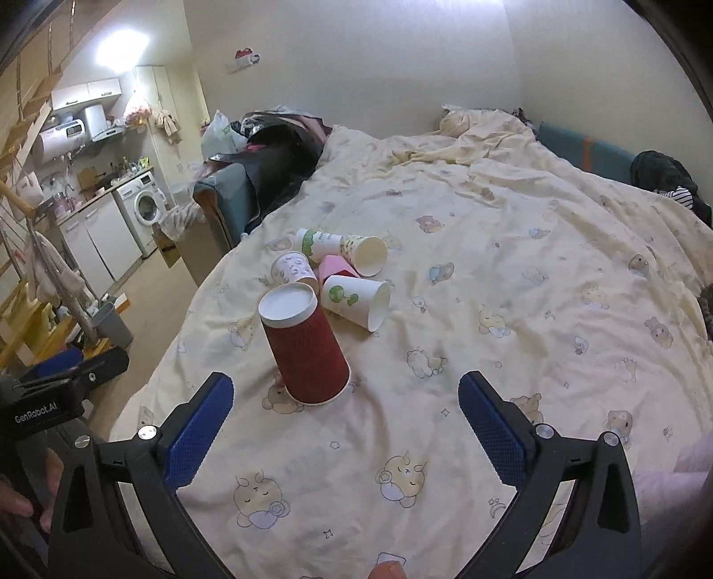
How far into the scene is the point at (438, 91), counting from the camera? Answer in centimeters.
125.7 cm.
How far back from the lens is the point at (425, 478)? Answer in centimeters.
21.0 cm.
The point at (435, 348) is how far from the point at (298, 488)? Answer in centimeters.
23.5 cm.
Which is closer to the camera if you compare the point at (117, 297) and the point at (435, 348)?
The point at (435, 348).
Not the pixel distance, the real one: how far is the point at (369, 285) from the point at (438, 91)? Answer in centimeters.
161.1 cm.
